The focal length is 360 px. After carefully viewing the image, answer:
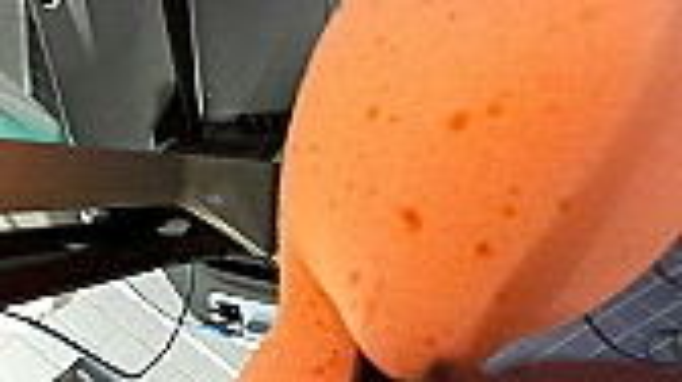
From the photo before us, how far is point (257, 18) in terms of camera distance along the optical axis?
0.370 meters

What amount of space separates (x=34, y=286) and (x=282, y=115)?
0.273m

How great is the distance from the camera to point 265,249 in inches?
10.78

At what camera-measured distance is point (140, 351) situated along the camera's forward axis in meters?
1.013

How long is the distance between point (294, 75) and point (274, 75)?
25 mm

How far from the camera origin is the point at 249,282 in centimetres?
42.2

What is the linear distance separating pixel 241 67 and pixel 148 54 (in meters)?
0.111

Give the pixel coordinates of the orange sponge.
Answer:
[468, 172]

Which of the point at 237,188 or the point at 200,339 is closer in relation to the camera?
the point at 237,188

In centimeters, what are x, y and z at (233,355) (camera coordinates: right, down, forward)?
(-29.5, 48.7, 106.7)

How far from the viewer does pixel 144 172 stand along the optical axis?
0.203m

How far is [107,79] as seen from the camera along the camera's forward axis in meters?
0.444

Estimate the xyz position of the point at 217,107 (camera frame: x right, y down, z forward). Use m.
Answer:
(-0.136, -0.103, 0.423)

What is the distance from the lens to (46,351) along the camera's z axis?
939 millimetres

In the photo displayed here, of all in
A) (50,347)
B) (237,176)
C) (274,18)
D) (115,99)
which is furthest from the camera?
(50,347)

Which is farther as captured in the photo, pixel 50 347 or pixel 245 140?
pixel 50 347

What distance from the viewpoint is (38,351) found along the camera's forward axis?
3.060 ft

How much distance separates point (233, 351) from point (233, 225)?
956 mm
